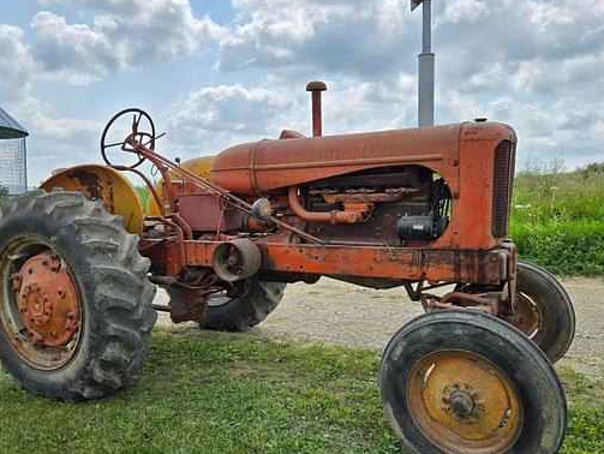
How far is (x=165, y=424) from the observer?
9.85 ft

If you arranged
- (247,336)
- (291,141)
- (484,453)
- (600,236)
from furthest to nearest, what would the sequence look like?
(600,236)
(247,336)
(291,141)
(484,453)

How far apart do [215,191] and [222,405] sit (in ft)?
5.00

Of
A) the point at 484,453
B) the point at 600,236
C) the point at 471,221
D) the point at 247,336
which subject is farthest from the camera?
the point at 600,236

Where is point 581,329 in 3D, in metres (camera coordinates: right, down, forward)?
(2.61, 0.96, 5.10)

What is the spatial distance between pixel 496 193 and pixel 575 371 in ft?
5.52

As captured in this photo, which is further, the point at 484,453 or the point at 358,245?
the point at 358,245

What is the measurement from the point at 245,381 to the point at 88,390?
101 centimetres

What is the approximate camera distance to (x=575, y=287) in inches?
275

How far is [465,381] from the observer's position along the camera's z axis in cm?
251

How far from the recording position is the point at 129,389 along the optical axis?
3.58 metres

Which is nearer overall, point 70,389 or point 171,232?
point 70,389

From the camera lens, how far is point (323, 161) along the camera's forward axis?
3.53m

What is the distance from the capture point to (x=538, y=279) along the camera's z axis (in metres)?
3.75

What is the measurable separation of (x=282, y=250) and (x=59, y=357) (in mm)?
1598

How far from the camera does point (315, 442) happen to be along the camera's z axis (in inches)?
110

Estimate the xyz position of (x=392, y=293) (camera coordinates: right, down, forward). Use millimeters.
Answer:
(1175, 870, 7154)

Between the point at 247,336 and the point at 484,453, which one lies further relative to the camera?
the point at 247,336

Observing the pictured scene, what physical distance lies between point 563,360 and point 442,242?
1.88m

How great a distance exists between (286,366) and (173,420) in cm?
119

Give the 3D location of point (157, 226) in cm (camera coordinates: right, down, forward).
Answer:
(-115, 0, 442)

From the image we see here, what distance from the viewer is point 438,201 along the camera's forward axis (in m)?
3.35

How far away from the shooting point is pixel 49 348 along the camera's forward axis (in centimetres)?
363
